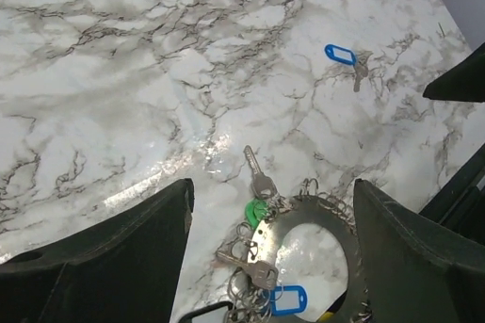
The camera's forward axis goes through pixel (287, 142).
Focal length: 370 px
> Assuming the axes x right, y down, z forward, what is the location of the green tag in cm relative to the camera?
[-2.7, 5.8, 32.8]
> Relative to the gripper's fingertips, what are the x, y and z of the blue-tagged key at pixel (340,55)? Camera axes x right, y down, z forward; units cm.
[7.3, -12.9, 31.8]
